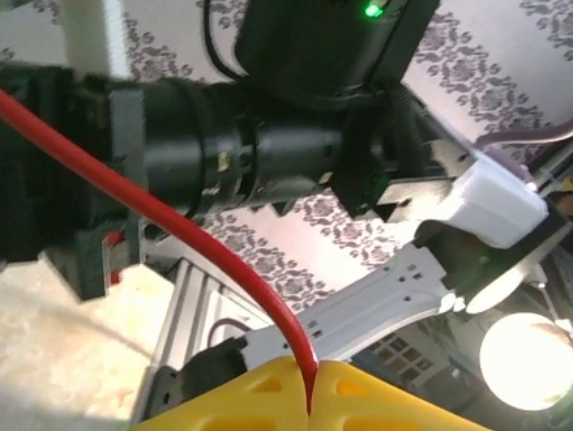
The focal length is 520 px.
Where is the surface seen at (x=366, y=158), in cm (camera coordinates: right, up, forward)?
(3.8, 2.7, 24.1)

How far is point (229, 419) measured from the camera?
7.3cm

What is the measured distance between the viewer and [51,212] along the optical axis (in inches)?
6.74

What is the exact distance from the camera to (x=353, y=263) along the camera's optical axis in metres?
0.795

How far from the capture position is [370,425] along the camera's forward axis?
0.238ft

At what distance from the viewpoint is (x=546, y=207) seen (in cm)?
40.3

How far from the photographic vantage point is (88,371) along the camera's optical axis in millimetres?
528

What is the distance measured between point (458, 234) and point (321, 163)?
262 millimetres

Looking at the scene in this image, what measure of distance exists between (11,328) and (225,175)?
402 millimetres

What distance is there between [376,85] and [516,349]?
613 millimetres

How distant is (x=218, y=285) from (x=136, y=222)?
0.652 metres

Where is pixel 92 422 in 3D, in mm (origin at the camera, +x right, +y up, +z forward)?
(-183, -194, 492)

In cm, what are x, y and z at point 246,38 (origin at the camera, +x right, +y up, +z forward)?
(-1.6, 6.9, 19.9)

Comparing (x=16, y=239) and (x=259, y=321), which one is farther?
(x=259, y=321)

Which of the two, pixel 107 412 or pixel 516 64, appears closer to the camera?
pixel 107 412

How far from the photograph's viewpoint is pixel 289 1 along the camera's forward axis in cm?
17.9

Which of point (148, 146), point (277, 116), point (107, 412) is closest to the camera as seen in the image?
point (148, 146)

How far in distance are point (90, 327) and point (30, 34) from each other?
365mm

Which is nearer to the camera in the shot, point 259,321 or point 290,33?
point 290,33

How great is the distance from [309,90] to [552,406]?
0.729m

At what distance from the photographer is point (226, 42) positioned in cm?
64.0

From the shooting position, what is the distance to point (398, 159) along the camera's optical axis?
0.244 m

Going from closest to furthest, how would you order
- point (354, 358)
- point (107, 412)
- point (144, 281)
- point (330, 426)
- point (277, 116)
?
point (330, 426), point (277, 116), point (107, 412), point (144, 281), point (354, 358)
